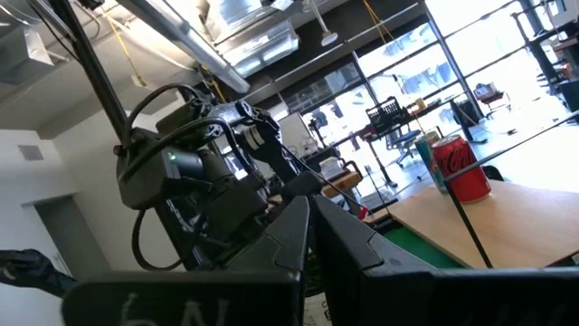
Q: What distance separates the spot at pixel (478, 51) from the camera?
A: Looking through the camera, the spot at pixel (478, 51) is about 393.3 cm away.
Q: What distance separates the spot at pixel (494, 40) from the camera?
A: Looking through the camera, the spot at pixel (494, 40) is about 385.1 cm away.
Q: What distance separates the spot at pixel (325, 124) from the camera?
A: Looking through the camera, the spot at pixel (325, 124) is about 428.8 cm away.
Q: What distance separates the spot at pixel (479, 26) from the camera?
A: Looking through the camera, the spot at pixel (479, 26) is about 389.1 cm away.
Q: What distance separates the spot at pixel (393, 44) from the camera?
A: Looking through the camera, the spot at pixel (393, 44) is about 421.5 cm away.
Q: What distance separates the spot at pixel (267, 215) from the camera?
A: Looking through the camera, the spot at pixel (267, 215) is about 31.2 cm away.
